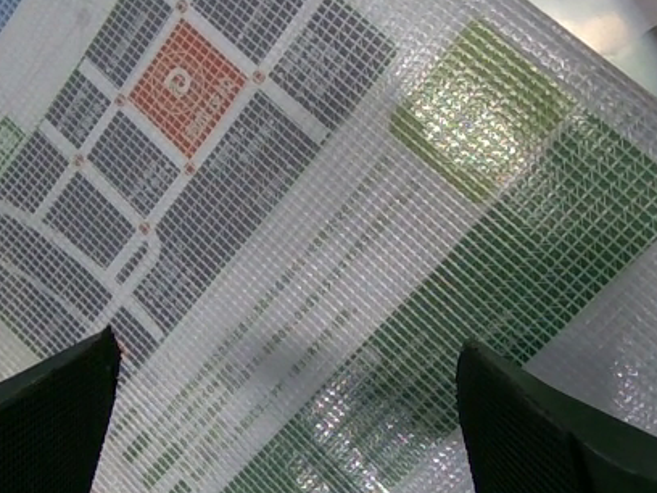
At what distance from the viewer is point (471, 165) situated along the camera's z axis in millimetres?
185

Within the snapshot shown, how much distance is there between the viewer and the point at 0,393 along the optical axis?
0.332ft

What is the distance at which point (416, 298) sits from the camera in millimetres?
192

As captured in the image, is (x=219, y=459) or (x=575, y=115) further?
(x=219, y=459)

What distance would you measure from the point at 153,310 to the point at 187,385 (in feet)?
0.095

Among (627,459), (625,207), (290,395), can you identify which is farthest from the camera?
(290,395)

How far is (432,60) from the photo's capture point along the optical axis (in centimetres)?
18.6

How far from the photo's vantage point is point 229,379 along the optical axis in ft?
0.695

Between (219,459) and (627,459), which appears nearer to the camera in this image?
(627,459)

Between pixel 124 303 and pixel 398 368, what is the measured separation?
0.100 metres

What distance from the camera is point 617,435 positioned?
89 mm

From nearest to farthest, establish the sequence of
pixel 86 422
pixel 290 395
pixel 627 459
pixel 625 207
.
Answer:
pixel 627 459 → pixel 86 422 → pixel 625 207 → pixel 290 395

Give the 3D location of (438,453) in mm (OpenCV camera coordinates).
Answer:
(34, 64, 192)

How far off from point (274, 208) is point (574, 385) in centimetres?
10.5

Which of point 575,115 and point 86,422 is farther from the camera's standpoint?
point 575,115

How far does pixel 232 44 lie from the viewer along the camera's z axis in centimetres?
20.5

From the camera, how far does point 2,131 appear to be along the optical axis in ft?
0.765

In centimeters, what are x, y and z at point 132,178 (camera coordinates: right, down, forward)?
(-6.9, -2.4, 21.9)

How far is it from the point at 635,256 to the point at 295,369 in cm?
10.6

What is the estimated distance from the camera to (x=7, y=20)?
23.1 cm

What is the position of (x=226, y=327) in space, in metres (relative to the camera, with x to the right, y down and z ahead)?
(-0.035, 0.028, 0.211)

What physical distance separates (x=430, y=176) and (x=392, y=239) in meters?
0.022

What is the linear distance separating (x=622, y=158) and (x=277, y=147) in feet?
0.331
